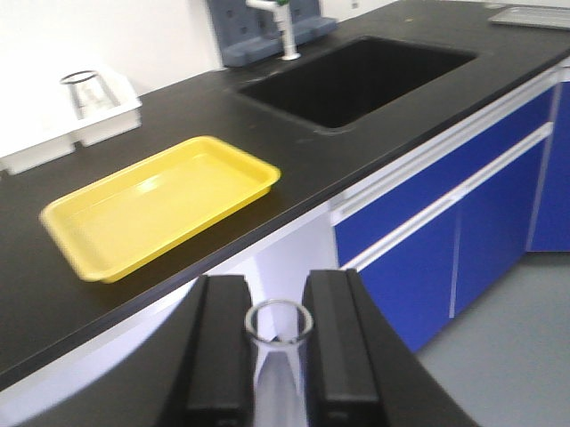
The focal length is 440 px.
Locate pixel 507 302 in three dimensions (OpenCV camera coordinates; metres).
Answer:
(0.749, 0.345, 1.426)

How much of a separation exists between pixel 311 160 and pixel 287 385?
71.1 centimetres

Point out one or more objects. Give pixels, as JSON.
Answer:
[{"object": "narrow-necked clear flask", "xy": [278, 351]}]

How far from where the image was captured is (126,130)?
3.402 feet

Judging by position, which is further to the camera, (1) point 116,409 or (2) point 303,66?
(2) point 303,66

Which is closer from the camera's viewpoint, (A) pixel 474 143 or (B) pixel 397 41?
(A) pixel 474 143

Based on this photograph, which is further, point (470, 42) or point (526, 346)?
point (526, 346)

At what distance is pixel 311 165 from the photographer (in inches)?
30.82

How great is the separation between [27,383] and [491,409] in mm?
1130

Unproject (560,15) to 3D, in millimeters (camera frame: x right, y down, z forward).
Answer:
(792, -503, 1216)

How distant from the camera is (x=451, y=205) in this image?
1.034 m

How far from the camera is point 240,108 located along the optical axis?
1048mm

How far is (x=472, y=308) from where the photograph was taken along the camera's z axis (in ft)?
4.689

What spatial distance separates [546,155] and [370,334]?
1406 mm

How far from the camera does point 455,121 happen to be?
87.6 cm

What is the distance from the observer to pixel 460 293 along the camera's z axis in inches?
50.18

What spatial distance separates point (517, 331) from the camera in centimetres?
134.0

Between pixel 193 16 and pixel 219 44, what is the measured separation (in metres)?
0.104
